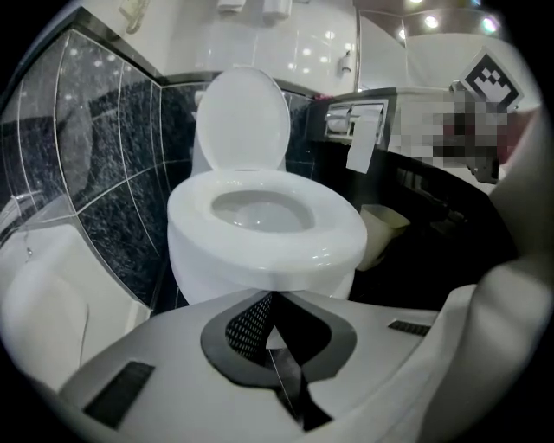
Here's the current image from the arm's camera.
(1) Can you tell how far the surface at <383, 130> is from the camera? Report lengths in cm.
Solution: 31
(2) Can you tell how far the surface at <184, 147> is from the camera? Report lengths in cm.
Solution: 56
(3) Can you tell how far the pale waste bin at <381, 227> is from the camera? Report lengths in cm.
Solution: 47
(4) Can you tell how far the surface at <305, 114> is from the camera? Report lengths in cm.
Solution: 66
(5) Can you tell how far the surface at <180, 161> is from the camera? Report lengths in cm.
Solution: 59
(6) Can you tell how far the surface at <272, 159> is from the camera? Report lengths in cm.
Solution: 50
